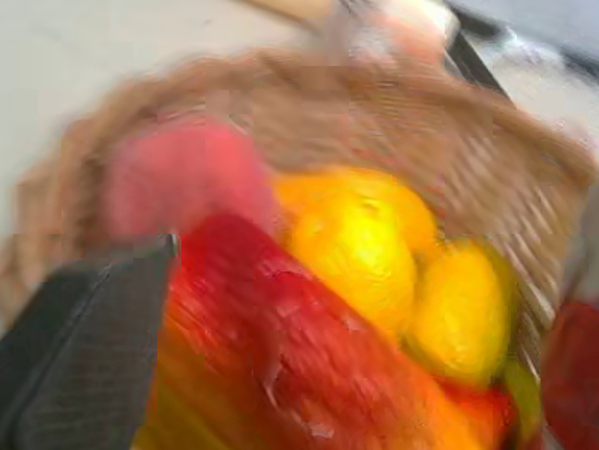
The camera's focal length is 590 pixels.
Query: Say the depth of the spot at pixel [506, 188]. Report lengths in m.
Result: The camera is 0.256m from the spot at pixel [506, 188].
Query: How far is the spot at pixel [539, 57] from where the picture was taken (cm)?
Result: About 58.5cm from the camera.
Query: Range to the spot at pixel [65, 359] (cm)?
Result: The spot at pixel [65, 359] sits about 6.4cm away.
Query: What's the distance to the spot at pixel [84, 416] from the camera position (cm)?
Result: Roughly 6.8cm.
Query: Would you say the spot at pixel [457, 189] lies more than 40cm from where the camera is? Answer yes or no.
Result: No
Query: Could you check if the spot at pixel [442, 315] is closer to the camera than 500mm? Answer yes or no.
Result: Yes
